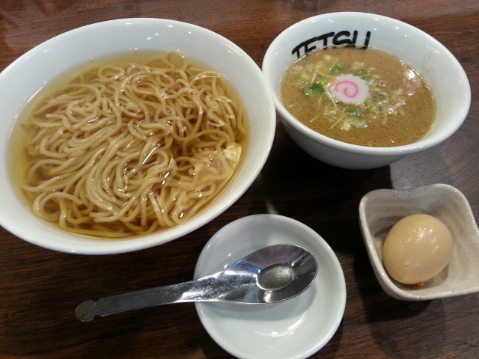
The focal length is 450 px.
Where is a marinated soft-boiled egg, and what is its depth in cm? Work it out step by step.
Position in the image: (417, 249)
Edges: (390, 275), (442, 223)
Size in pixels = sqrt((442 - 390)^2 + (275 - 223)^2) = 74 px
True size: about 5.0 cm
Distance = focal length * true size / size in pixels = 450 * 5.0 / 74 = 30.4 cm
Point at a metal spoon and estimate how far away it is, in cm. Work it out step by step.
Position in the image: (223, 285)
Edges: (75, 312), (315, 265)
Size in pixels = sqrt((315 - 75)^2 + (312 - 265)^2) = 245 px
True size: about 16.8 cm
Distance = focal length * true size / size in pixels = 450 * 16.8 / 245 = 30.9 cm
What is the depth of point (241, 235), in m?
0.34
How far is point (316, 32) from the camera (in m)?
0.39
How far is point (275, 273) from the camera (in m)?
0.32
